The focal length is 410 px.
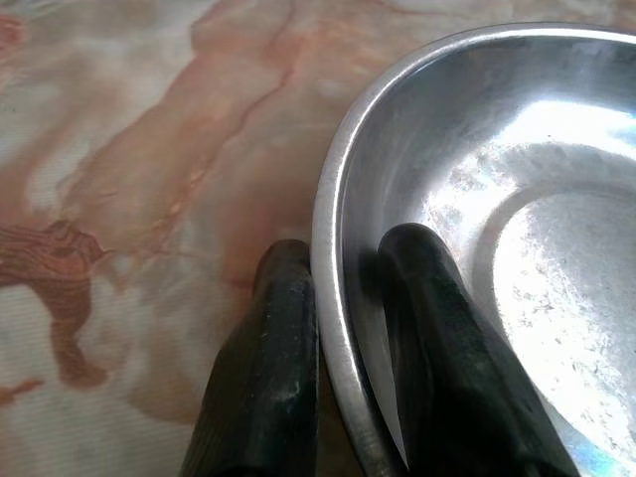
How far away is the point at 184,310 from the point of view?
0.358 ft

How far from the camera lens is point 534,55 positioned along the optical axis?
0.14 metres

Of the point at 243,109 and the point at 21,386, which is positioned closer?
the point at 21,386

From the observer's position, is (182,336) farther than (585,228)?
No

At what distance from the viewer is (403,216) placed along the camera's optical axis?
0.413ft

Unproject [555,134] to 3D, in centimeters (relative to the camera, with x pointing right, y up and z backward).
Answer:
(8.8, 3.9, -14.9)

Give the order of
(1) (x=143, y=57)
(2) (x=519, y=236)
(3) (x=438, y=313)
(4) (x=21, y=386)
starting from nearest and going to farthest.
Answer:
(3) (x=438, y=313), (4) (x=21, y=386), (2) (x=519, y=236), (1) (x=143, y=57)

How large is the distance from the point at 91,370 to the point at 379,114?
4.09 inches

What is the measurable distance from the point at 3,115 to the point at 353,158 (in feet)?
0.41

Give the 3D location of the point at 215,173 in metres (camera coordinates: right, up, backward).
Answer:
(-0.035, 0.022, -0.133)

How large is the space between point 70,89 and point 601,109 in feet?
0.66

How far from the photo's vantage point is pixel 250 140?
0.461ft

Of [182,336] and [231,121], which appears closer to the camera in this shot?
[182,336]

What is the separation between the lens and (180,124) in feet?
0.47

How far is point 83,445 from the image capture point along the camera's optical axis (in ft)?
0.30

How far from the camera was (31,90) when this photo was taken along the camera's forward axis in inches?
5.81

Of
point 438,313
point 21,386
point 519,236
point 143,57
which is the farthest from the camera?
point 143,57

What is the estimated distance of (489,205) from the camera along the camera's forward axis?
13.5 centimetres

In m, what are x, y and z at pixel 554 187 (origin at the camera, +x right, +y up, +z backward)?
(0.082, 0.018, -0.141)

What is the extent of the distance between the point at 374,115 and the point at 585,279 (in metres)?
0.08

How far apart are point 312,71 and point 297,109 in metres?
0.03

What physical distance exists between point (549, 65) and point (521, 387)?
0.428ft

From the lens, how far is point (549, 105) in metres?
0.15
